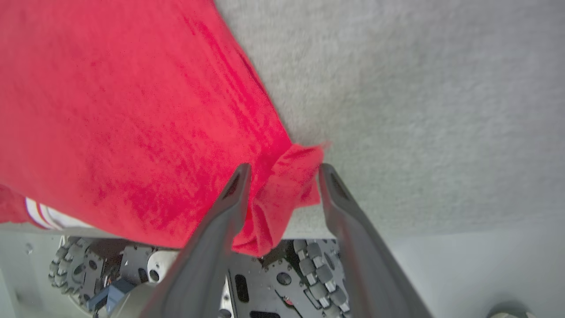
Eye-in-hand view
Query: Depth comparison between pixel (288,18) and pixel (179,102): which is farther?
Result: pixel (179,102)
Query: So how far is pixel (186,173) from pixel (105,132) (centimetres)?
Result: 6.5
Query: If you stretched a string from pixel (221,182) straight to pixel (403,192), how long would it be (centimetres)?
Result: 10.3
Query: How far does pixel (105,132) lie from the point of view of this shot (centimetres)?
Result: 14.2
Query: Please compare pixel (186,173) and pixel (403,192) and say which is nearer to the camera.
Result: pixel (403,192)
